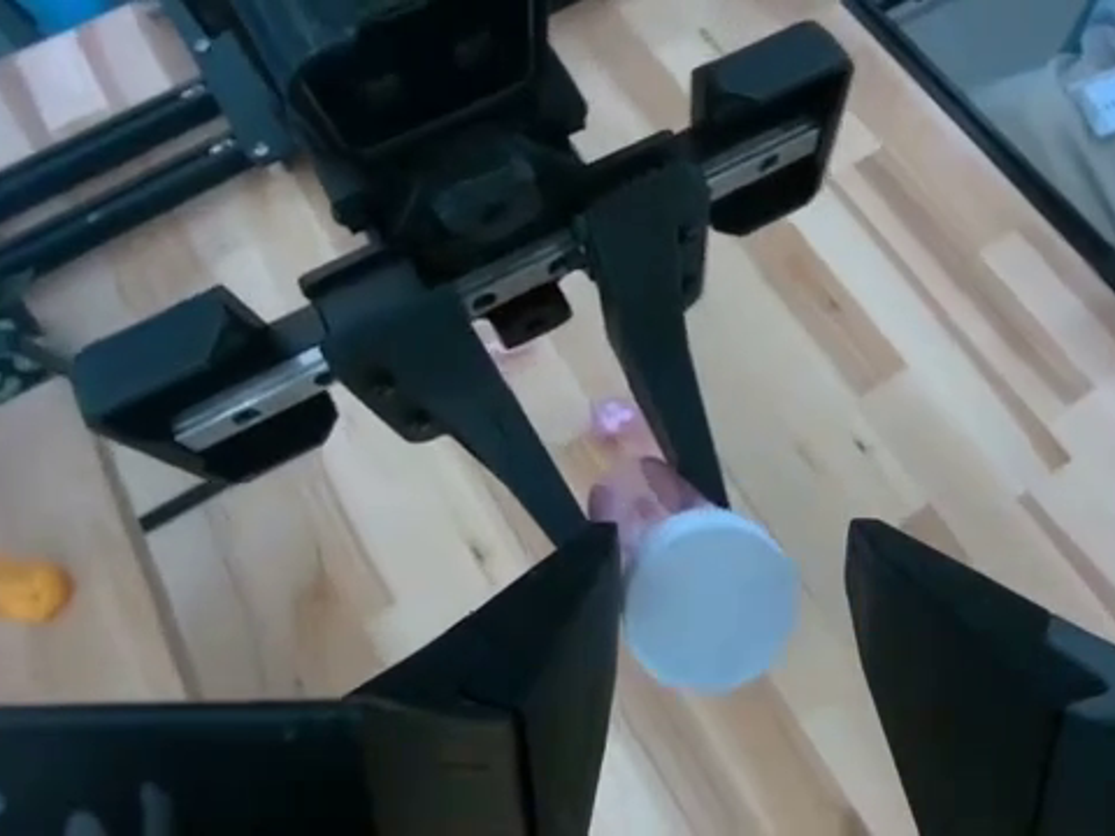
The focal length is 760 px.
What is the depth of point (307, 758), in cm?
3.6
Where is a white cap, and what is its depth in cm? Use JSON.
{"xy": [711, 577], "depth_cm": 10.3}
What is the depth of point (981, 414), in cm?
45.3
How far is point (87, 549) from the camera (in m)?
0.289
